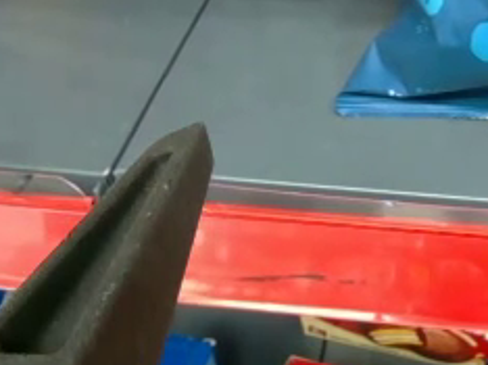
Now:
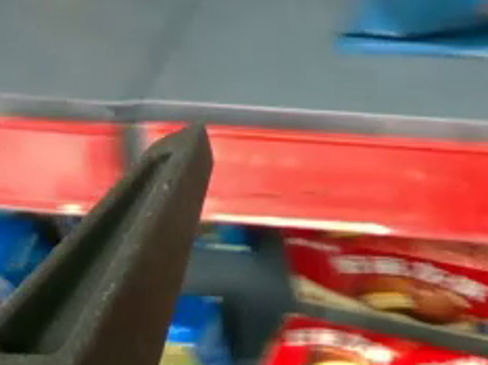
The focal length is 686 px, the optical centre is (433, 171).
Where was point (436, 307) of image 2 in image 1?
[444, 345]
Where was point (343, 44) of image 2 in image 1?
[341, 105]
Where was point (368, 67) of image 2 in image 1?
[369, 132]
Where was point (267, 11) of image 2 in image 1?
[259, 63]
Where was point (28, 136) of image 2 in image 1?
out of view
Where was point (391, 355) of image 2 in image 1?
out of view
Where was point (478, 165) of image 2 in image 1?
out of view
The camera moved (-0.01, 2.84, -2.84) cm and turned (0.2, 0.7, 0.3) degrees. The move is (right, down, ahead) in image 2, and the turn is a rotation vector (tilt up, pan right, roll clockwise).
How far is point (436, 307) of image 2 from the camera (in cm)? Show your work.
Same point in image 1: (444, 345)
Lens distortion: small
Without the rotation = (444, 345) rotated by (-0.2, -0.7, -0.3) degrees = (437, 347)
Disparity in y = 347 - 307 = 40 px
Pixels from centre = 347 - 171 = 176 px
Depth = (focal length × move down - pixels from centre × move ahead) / disparity = (686 × 2.84 - 176 × (-2.84)) / 40 = (1948.24 - (-499.84)) / 40 = 2448.08 / 40 = 61.2 cm
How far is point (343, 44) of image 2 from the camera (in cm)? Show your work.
Same point in image 1: (341, 105)
Lens distortion: small
Without the rotation = (341, 105) rotated by (-0.2, -0.7, -0.3) degrees = (332, 108)
Disparity in y = 108 - 44 = 64 px
Pixels from centre = 108 - 171 = -63 px
Depth = (focal length × move down - pixels from centre × move ahead) / disparity = (686 × 2.84 - (-63) × (-2.84)) / 64 = (1948.24 - 178.92) / 64 = 1769.32 / 64 = 27.6 cm
